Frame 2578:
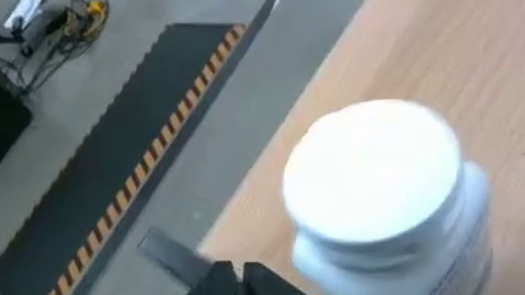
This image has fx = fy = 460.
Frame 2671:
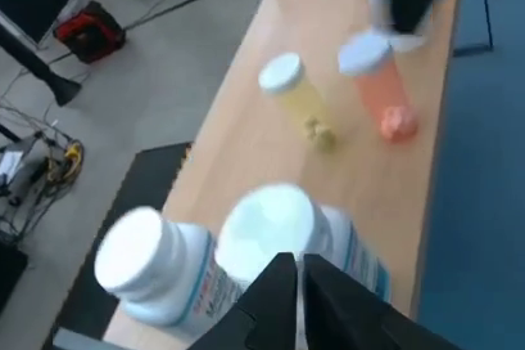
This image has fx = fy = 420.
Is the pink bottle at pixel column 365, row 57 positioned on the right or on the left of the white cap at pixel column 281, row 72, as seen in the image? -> right
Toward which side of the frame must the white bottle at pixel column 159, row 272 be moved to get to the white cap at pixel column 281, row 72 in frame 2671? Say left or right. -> right
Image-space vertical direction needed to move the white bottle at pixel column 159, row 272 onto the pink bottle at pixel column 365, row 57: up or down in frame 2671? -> up
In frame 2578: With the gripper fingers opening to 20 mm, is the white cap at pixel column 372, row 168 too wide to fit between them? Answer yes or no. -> yes
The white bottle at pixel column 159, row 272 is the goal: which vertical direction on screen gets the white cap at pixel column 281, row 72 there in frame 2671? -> down
